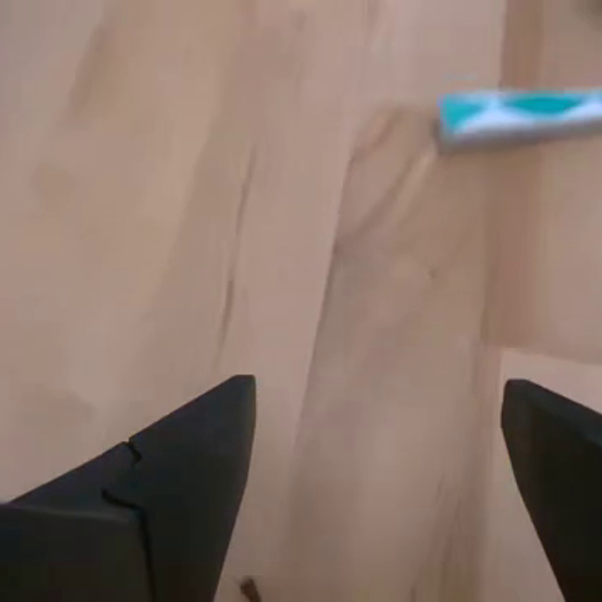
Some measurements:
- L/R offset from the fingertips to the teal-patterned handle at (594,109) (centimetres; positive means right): 7
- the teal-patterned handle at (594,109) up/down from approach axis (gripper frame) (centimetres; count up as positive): 5
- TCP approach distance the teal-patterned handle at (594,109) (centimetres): 9
